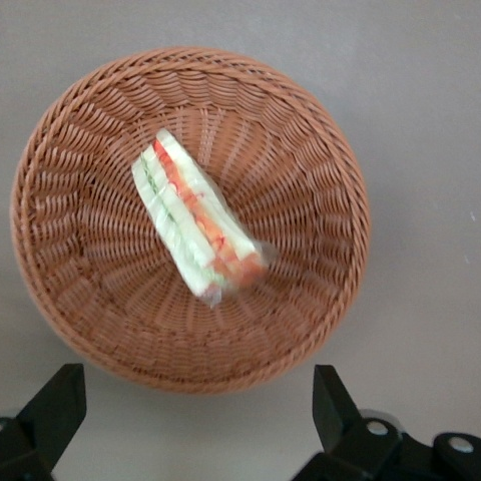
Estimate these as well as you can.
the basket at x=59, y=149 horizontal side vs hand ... left
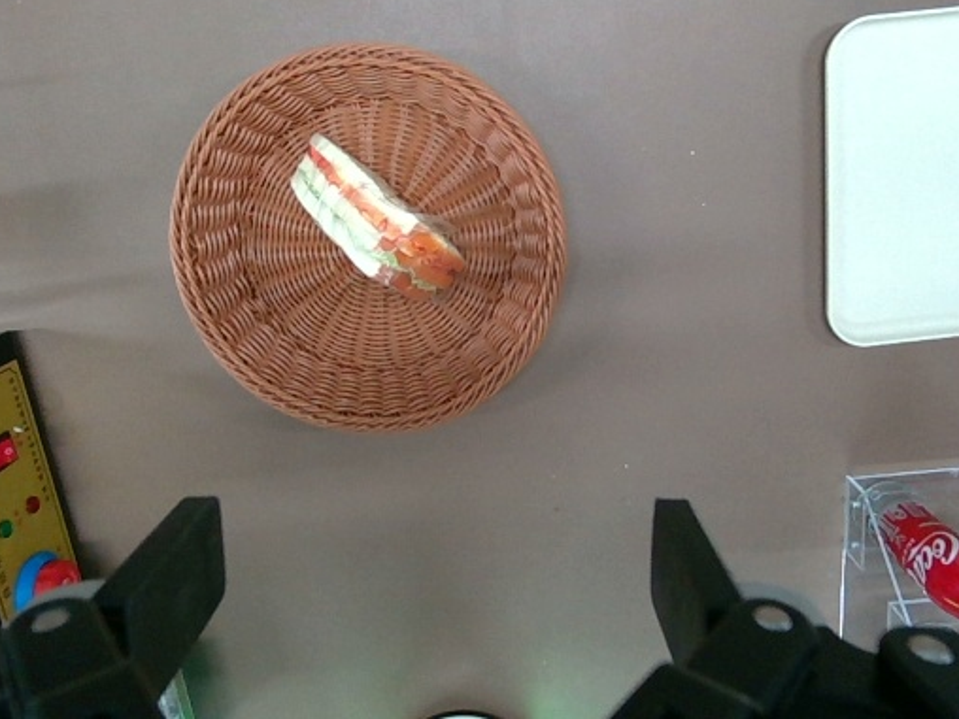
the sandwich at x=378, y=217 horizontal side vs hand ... left
